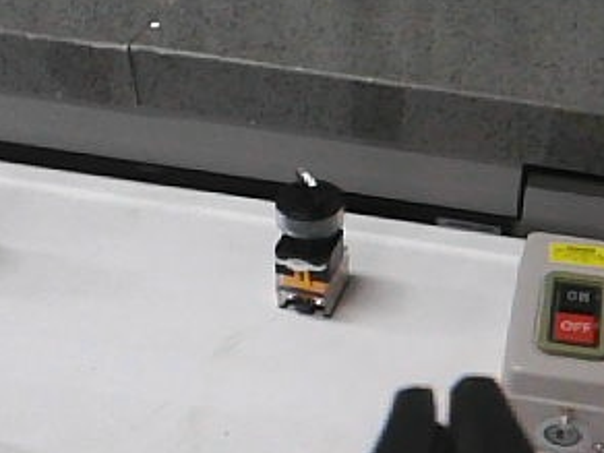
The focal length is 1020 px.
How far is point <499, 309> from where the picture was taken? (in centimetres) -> 53.4 cm
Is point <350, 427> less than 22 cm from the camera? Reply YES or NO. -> NO
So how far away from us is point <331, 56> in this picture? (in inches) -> 22.1 in
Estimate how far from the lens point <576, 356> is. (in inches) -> 17.1 in
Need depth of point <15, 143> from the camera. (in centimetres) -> 66.2 cm
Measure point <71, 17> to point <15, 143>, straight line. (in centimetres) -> 10.3 cm
